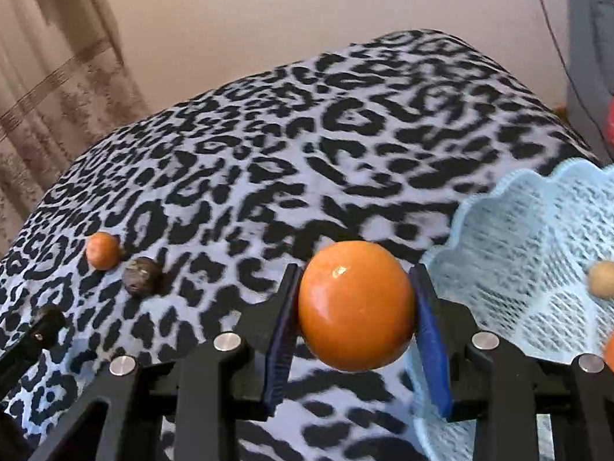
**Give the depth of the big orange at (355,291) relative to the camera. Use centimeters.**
9.8 cm

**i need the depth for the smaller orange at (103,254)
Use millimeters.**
296 mm

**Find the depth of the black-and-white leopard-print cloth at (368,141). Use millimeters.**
344 mm

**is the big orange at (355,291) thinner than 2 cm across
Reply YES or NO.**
NO

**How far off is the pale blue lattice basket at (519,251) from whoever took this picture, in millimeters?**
200 mm

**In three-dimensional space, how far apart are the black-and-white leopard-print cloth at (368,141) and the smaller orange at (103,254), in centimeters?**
29.6 cm

